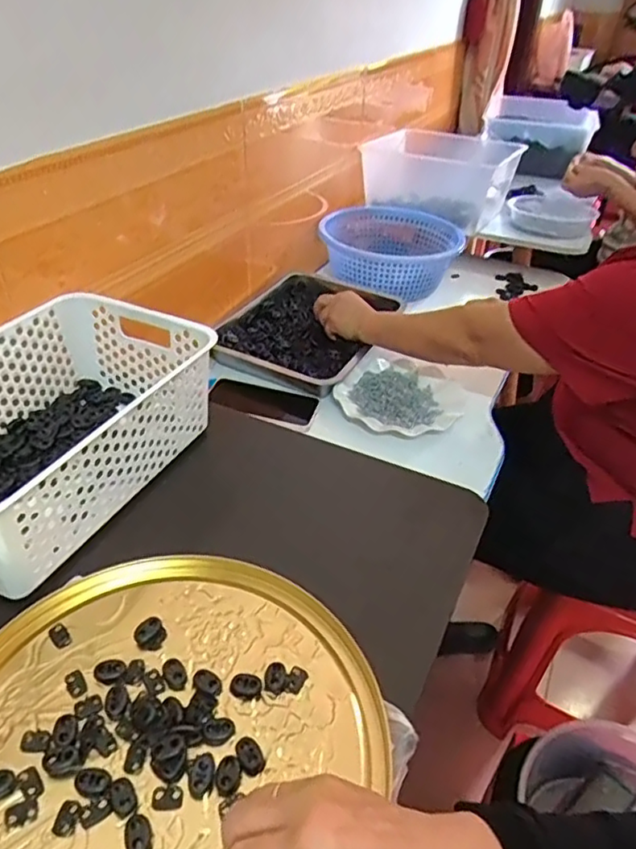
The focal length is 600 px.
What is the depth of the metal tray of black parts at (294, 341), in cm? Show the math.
Opposite edges: (212, 356), (399, 304)
Actual span ≈ 32.0 cm
Apparent span = √((399 - 212)² + (356 - 304)²) = 194 px
Depth = focal length × actual span / apparent span = 600 × 32.0 / 194 = 99.0 cm
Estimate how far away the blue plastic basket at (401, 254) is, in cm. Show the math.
Opposite edges: (318, 225), (447, 269)
Actual span ≈ 27.9 cm
Apparent span = √((447 - 318)² + (269 - 225)²) = 136 px
Depth = focal length × actual span / apparent span = 600 × 27.9 / 136 = 123.1 cm
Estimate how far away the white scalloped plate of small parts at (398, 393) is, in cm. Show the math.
Opposite edges: (341, 381), (462, 415)
Actual span ≈ 18.2 cm
Apparent span = √((462 - 341)² + (415 - 381)²) = 126 px
Depth = focal length × actual span / apparent span = 600 × 18.2 / 126 = 86.7 cm
